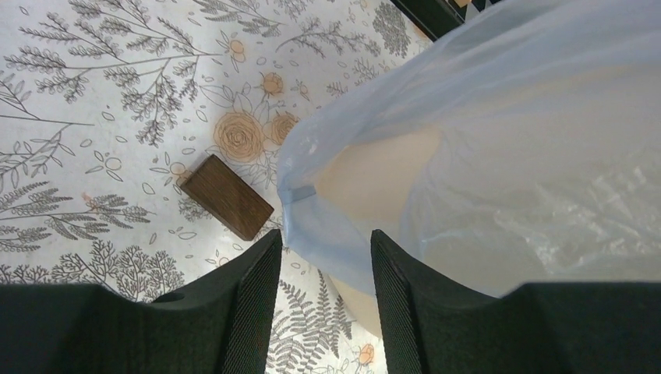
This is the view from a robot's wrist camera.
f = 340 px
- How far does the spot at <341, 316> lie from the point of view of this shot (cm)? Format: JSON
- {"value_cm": 29.2}
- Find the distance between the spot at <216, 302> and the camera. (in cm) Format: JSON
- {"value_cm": 6.7}
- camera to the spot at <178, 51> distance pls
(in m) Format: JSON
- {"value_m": 0.232}
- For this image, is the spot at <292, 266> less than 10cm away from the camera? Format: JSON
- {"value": false}
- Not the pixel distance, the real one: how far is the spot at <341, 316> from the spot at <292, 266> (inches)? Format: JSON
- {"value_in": 2.7}
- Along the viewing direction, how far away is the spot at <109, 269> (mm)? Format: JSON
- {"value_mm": 196}
